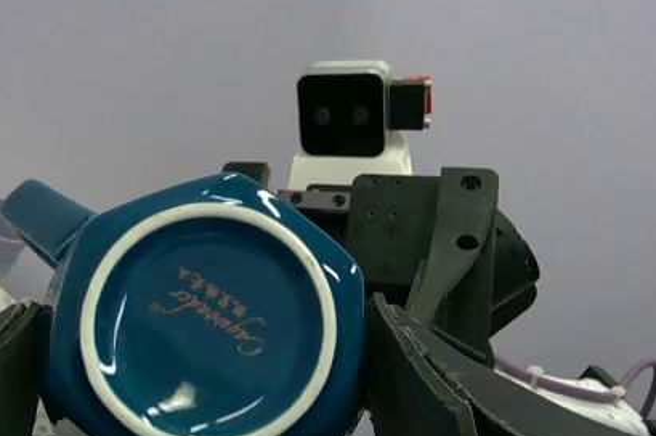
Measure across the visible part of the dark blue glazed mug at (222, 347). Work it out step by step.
Real size ~ 6.2 cm
Endpoints: (48, 355), (360, 342)
Size in the image = sqrt((360 - 48)**2 + (355 - 342)**2) = 312 px
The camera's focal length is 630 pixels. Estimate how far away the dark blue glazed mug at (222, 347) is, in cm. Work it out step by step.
Depth = focal length * real size / size in the image = 630 * 6.2 / 312 = 12.5 cm
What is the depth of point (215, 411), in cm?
11.8
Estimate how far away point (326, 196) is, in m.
0.293
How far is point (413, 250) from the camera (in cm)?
26.4
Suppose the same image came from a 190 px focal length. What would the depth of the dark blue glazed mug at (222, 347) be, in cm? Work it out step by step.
Depth = focal length * real size / size in the image = 190 * 6.2 / 312 = 3.8 cm
